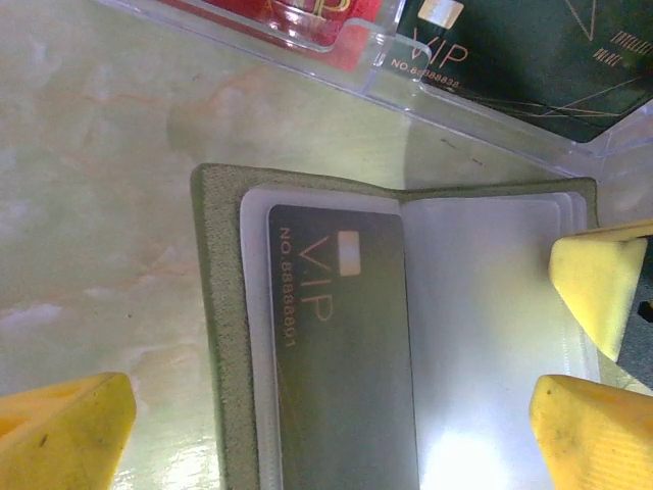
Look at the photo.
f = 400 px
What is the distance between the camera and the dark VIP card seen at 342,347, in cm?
~9.7 cm.
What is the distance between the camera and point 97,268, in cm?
~12.6 cm.
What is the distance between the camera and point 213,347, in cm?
~7.5 cm.
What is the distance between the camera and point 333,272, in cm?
~9.6 cm.
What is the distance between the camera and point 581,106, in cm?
~13.5 cm.
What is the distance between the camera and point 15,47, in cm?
~12.4 cm.
